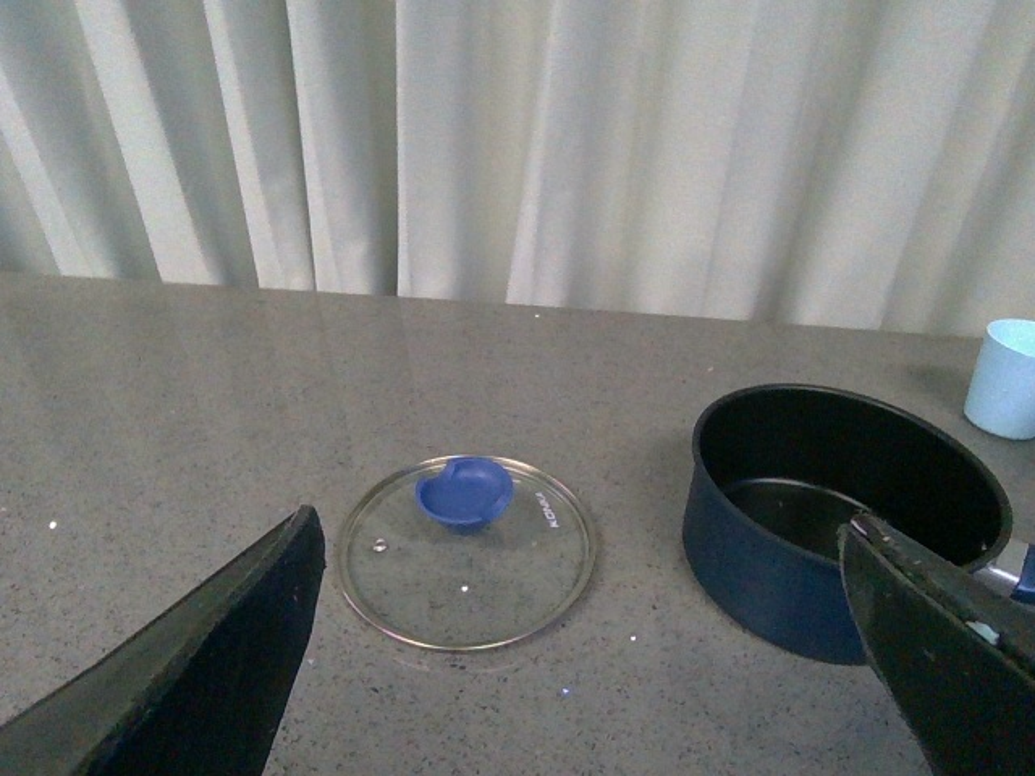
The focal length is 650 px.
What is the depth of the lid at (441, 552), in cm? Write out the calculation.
Actual span ≈ 16.6 cm
Opposite edges: (337, 552), (594, 552)
Span in pixels = 594 − 337 = 257 px
Depth = focal length × actual span ÷ span in pixels = 650 × 16.6 ÷ 257 = 42.0 cm
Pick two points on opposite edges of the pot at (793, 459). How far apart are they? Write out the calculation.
Actual span ≈ 17.7 cm
Opposite edges: (692, 570), (975, 457)
Span in pixels = √((975 − 692)² + (570 − 457)²) = 305 px
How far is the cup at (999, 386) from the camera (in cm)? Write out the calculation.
Actual span ≈ 9.8 cm
Opposite edges: (999, 320), (999, 435)
Span in pixels = 435 − 320 = 115 px
Depth = focal length × actual span ÷ span in pixels = 650 × 9.8 ÷ 115 = 55.4 cm
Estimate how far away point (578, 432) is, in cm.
53.8
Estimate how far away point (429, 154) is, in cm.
66.1
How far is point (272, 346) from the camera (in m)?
0.664
